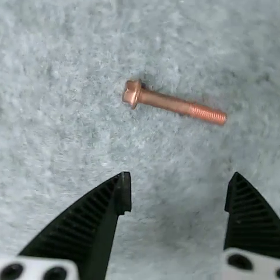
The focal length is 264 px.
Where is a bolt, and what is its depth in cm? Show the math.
Pixel: (174, 105)
Opposite edges: (123, 92), (221, 110)
Size in pixels = √((221 - 123)² + (110 - 92)²) = 100 px
Actual size ≈ 6.9 cm
Depth = focal length · actual size / size in pixels = 264 · 6.9 / 100 = 18.2 cm
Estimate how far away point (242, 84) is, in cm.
18.6
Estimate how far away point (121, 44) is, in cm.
17.2
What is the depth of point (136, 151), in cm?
20.0
